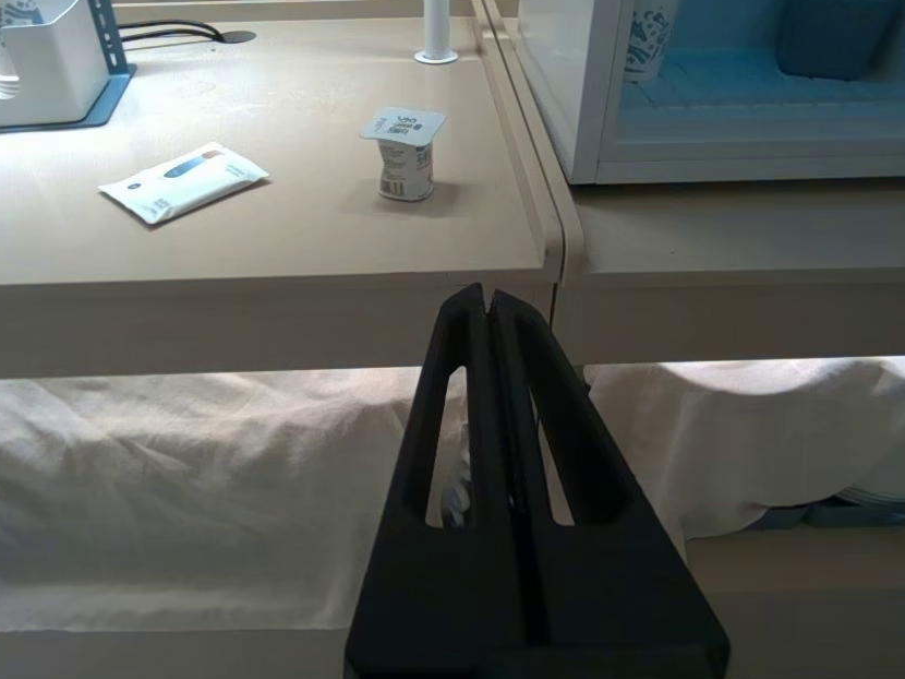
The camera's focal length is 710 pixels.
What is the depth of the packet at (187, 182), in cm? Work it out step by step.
Physical span: about 11.9 cm
Edges: (125, 207), (246, 159)
Apparent span = sqrt((246 - 125)^2 + (207 - 159)^2) = 130 px
Depth = focal length * physical span / apparent span = 710 * 11.9 / 130 = 65.0 cm
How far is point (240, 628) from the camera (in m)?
0.873
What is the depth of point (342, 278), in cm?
54.3
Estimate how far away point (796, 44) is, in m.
0.689
